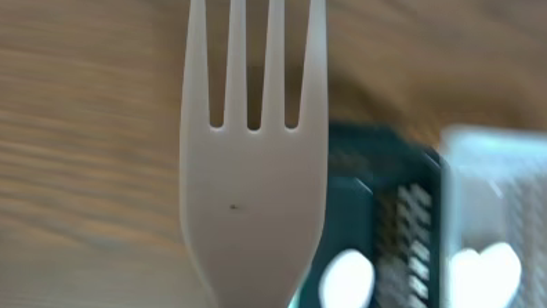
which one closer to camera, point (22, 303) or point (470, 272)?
point (22, 303)

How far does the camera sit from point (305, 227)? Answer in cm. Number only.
8.9

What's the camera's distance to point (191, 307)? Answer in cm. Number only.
32.8

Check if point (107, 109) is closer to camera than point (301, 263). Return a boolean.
false

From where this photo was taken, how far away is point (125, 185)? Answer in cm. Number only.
33.1

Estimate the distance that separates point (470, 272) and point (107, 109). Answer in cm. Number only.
31.5

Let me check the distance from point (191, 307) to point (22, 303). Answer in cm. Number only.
12.0

